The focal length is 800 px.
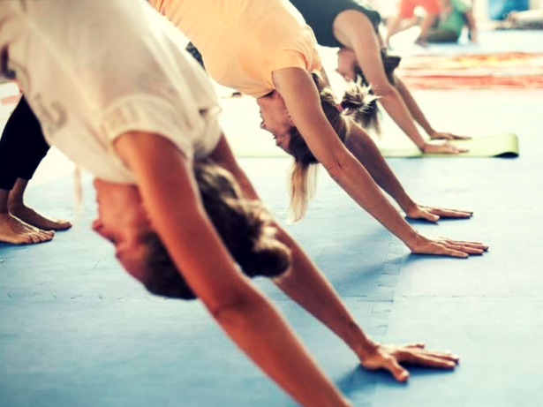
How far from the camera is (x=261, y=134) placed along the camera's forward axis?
5071 mm

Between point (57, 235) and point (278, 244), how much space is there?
82.9 inches

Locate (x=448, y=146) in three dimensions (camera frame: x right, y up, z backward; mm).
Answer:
(948, 306, -4267)

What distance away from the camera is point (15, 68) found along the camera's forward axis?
152 cm

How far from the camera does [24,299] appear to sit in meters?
2.74

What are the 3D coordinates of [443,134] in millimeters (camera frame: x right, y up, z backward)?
(983, 393, -4564)

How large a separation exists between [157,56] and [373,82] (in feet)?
8.56

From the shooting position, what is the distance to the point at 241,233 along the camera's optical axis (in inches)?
58.0

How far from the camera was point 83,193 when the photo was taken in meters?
3.92

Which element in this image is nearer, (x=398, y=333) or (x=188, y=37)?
(x=398, y=333)

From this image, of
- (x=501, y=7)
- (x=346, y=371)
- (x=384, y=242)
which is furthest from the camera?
(x=501, y=7)

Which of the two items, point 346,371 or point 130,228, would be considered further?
point 346,371

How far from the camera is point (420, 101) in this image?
18.9 feet

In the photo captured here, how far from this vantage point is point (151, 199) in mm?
1277

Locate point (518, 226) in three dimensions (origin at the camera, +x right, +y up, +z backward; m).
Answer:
(0.97, -0.09, -3.12)

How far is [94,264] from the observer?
9.97ft

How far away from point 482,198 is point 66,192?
204 centimetres

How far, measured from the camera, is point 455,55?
7893mm

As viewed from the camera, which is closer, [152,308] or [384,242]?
[152,308]

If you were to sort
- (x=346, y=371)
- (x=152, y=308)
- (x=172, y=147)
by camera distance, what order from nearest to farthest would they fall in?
(x=172, y=147) → (x=346, y=371) → (x=152, y=308)

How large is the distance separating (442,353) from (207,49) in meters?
1.37

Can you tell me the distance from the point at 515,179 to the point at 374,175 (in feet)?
2.75

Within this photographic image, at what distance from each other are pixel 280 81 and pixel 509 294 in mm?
1027
